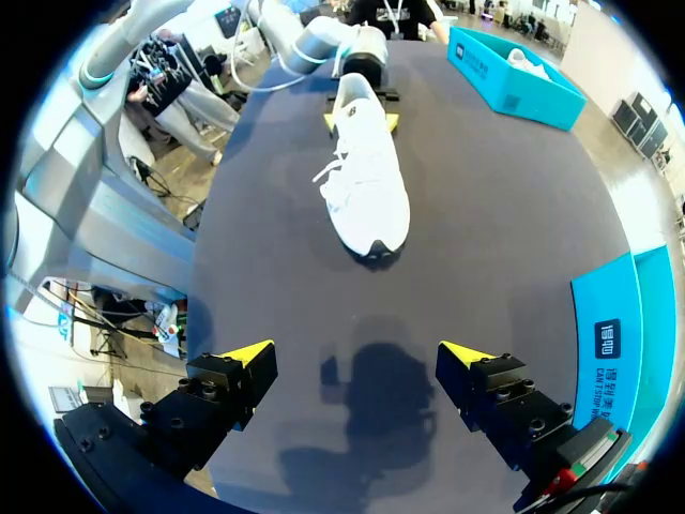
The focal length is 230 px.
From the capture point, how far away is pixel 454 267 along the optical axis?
27.7 centimetres

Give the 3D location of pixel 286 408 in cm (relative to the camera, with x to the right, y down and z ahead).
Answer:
(-9.4, 19.3, 24.4)

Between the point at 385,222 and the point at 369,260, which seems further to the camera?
the point at 369,260

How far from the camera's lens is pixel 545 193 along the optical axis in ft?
0.964

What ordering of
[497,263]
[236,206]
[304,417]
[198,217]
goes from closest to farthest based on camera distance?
[304,417], [497,263], [236,206], [198,217]

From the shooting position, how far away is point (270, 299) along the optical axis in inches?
11.51

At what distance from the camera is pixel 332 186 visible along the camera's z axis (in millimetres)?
248

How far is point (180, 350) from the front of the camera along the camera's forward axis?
0.715 metres

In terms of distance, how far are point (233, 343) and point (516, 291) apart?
1.341ft

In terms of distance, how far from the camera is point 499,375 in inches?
2.57

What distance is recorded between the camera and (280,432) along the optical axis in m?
0.232

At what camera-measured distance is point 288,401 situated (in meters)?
0.247

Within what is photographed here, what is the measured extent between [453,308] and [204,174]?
81.53 inches

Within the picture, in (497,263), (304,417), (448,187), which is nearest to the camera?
(304,417)

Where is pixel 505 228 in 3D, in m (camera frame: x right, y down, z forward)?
(0.224, -0.052, 0.284)

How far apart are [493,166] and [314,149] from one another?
32.7 centimetres

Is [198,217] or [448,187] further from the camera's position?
[198,217]

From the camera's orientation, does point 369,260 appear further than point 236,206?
No

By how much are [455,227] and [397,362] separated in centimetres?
19.7

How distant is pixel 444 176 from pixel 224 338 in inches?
16.68

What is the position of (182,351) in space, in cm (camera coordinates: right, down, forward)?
(-77.6, 39.3, 71.8)

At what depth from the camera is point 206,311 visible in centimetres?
29.7

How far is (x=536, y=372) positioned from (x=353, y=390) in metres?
0.260
